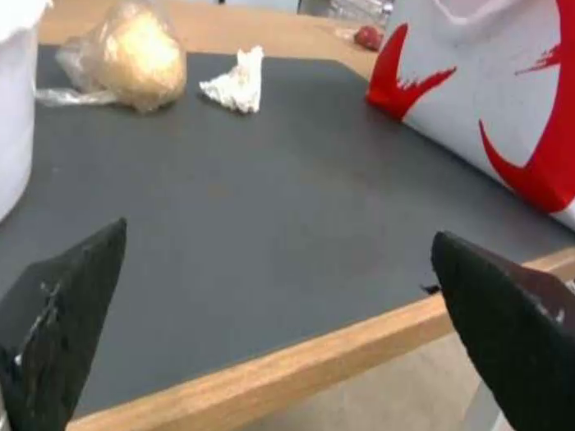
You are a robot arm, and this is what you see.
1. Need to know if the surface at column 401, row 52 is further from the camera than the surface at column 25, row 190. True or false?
True.
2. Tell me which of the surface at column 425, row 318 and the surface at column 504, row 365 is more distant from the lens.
surface at column 425, row 318
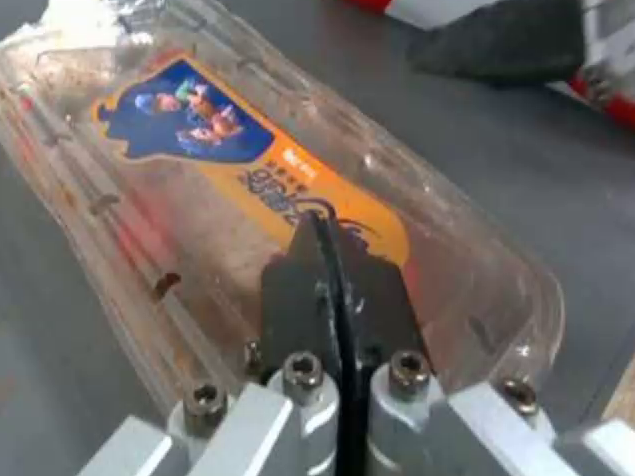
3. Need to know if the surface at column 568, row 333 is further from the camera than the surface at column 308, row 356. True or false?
True.
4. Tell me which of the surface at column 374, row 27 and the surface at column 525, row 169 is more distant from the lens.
surface at column 374, row 27
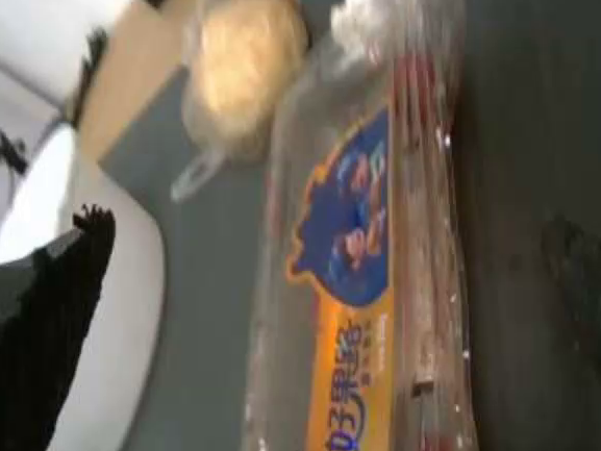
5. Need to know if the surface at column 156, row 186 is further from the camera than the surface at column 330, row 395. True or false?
True.
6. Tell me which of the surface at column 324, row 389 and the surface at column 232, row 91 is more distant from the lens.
surface at column 232, row 91
